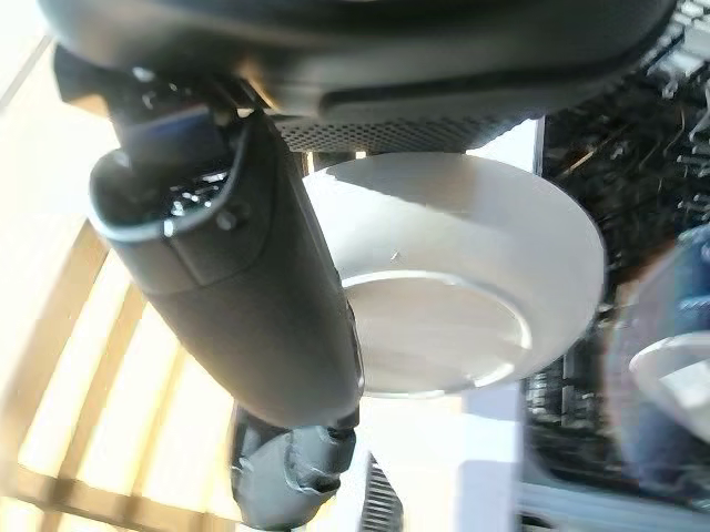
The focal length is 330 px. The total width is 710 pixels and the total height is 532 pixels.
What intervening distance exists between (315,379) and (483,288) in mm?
75

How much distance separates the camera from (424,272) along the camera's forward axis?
4.58 inches

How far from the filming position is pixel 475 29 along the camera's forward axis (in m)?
0.039

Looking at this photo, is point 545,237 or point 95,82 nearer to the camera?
point 95,82

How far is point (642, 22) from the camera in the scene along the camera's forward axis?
0.042m

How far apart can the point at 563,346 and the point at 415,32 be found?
0.520 feet

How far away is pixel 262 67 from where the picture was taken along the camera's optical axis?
0.043 m

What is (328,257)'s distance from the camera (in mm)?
71

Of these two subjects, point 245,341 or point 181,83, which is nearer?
point 181,83

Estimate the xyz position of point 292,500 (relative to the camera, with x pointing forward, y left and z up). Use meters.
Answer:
(0.204, 0.038, -0.136)

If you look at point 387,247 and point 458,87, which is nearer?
point 458,87

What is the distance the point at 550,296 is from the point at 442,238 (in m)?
0.061

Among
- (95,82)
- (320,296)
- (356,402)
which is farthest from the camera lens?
(356,402)

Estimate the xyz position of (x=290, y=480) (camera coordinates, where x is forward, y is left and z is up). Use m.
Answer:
(0.200, 0.039, -0.121)

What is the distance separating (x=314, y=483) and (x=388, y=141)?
186 mm

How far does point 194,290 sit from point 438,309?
108 millimetres

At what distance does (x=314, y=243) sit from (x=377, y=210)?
0.052 metres

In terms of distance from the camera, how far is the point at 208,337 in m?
0.066

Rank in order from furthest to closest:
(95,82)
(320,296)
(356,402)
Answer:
(356,402)
(320,296)
(95,82)

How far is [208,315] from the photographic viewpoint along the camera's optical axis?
0.063 meters

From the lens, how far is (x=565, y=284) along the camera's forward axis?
139 millimetres

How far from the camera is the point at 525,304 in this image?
137mm

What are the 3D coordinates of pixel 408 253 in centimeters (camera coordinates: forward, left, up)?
(11.4, -1.8, 0.8)
